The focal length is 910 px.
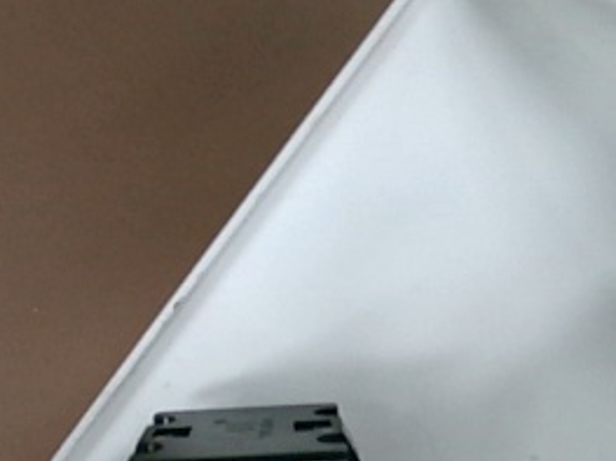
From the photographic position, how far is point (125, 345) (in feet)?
1.232

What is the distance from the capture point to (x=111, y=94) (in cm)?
36.4

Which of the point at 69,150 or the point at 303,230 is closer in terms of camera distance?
the point at 303,230

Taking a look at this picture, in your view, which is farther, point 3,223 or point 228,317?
point 3,223

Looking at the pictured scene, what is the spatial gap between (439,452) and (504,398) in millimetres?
14

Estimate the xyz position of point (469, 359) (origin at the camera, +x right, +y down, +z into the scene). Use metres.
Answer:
(0.026, 0.021, 0.149)

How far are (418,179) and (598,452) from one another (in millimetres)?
56

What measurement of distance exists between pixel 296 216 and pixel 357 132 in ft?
0.053

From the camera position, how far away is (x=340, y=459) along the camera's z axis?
12.1cm

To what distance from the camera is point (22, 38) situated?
14.22 inches

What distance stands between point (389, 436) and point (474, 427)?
14 millimetres

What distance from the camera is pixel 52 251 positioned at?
1.219 feet

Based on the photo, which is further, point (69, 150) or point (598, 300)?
point (69, 150)

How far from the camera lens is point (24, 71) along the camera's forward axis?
14.28 inches

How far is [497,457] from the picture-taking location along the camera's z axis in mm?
151

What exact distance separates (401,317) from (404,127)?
0.030 m

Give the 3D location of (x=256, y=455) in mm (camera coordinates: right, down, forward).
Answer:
(-7, 31, 124)

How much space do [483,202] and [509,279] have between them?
1.3cm

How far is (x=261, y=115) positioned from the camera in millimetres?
368

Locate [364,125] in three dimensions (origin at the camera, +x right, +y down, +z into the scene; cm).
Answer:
(0.9, -1.6, 14.2)

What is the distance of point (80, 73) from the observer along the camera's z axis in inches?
14.29
